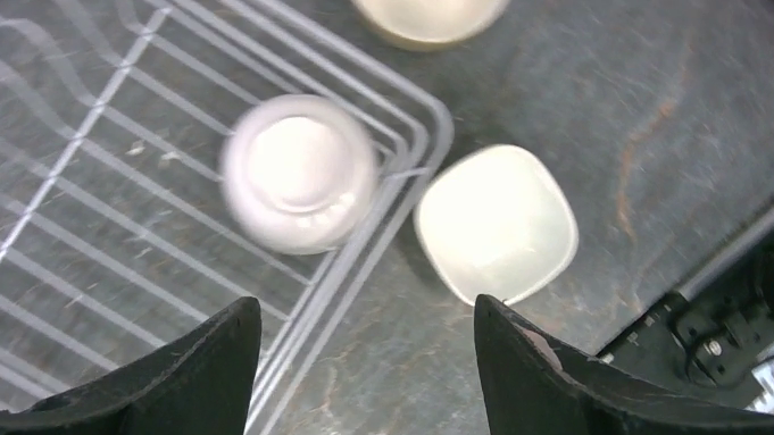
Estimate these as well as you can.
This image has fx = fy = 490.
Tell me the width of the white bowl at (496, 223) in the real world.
Roughly 10.3 cm
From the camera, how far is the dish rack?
Roughly 35.9 cm
